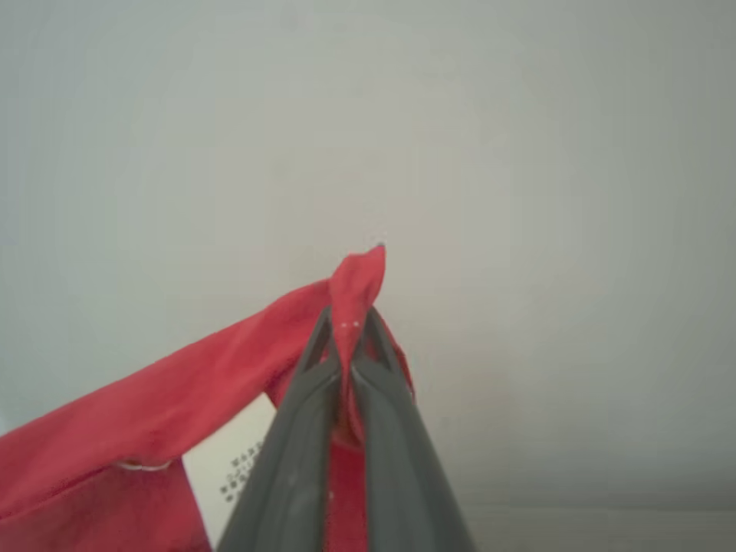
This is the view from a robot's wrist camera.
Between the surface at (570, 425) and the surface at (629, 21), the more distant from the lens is the surface at (570, 425).
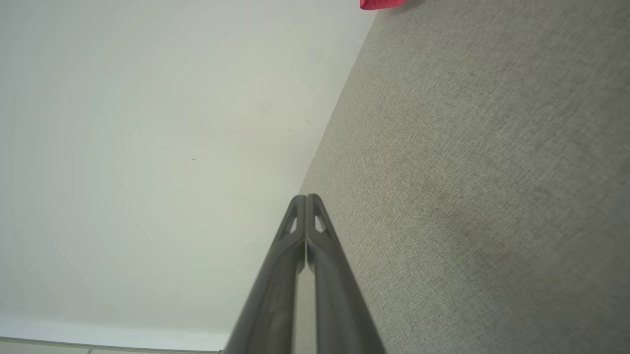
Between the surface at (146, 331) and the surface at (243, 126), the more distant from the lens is the surface at (146, 331).
